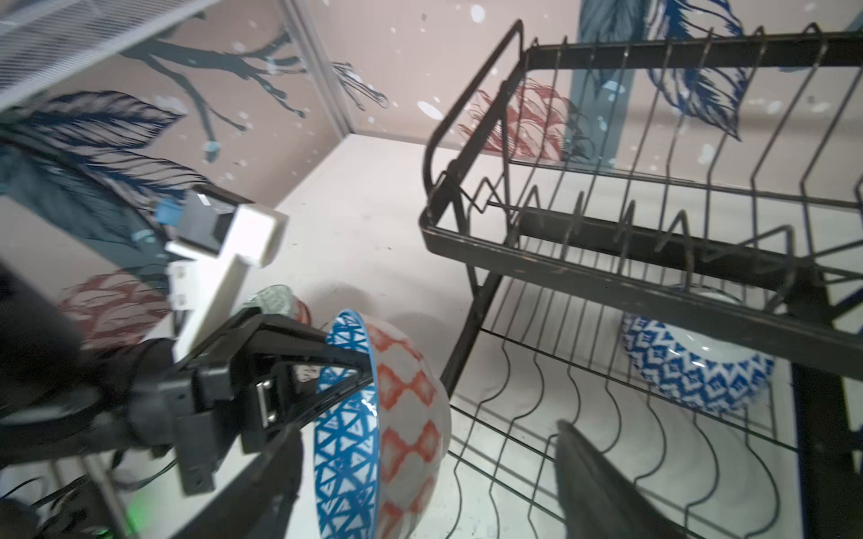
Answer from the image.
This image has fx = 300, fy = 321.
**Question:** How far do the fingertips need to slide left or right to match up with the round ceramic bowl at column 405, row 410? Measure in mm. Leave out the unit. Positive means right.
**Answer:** -10

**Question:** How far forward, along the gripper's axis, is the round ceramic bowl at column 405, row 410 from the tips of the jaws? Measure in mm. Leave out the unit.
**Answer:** 24

